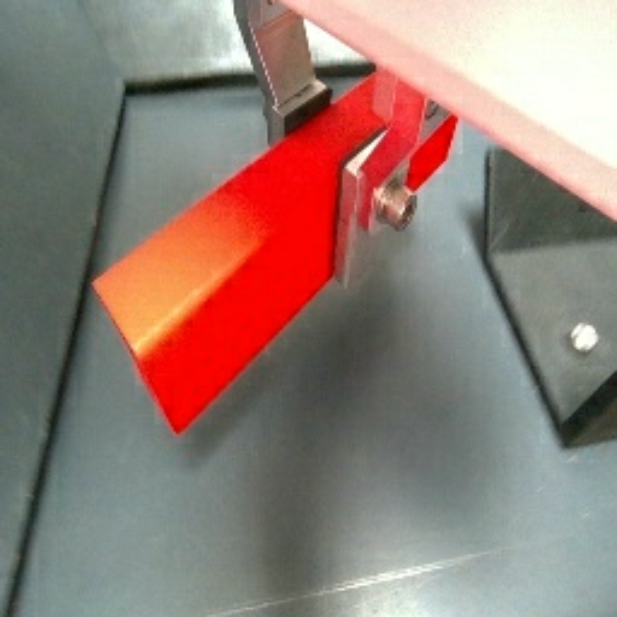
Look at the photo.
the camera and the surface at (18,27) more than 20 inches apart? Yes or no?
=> no
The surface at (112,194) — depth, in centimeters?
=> about 22.1 centimeters
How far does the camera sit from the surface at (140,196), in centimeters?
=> about 22.1 centimeters
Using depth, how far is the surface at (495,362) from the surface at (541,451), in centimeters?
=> about 3.3 centimeters
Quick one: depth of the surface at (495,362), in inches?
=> about 6.8 inches
